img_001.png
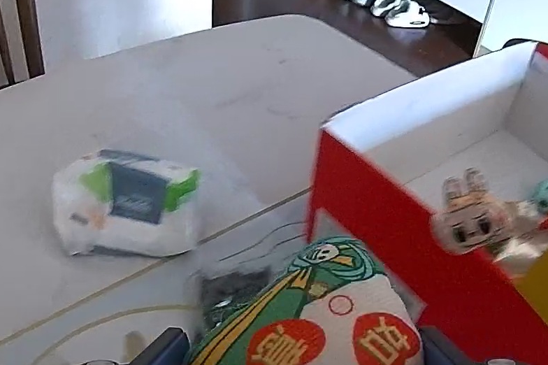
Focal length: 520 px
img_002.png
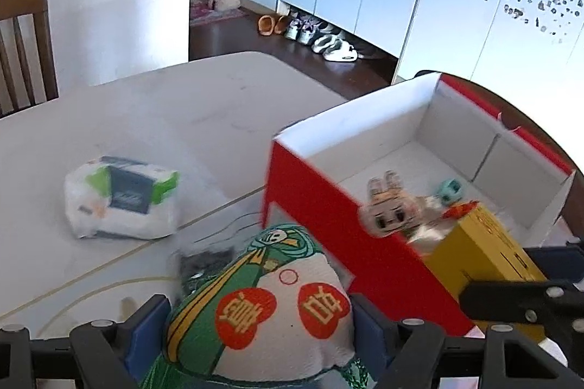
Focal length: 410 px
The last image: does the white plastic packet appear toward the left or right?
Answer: Left.
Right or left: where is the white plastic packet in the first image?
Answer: Left.
